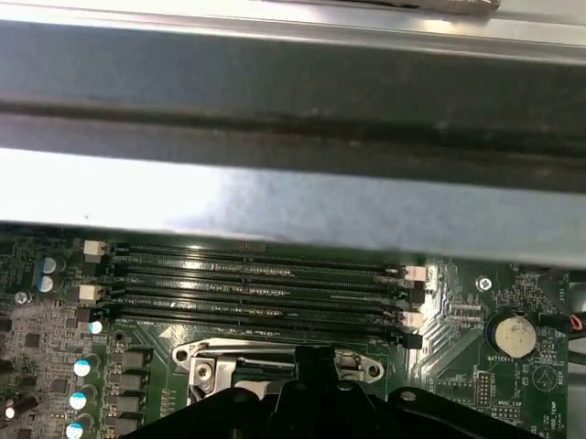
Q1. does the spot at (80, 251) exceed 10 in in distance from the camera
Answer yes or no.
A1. no

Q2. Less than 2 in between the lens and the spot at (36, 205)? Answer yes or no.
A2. yes

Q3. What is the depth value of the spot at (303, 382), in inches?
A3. 4.6

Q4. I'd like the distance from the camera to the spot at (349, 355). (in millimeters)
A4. 174

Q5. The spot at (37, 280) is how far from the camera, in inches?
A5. 6.8

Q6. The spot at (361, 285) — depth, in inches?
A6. 7.0

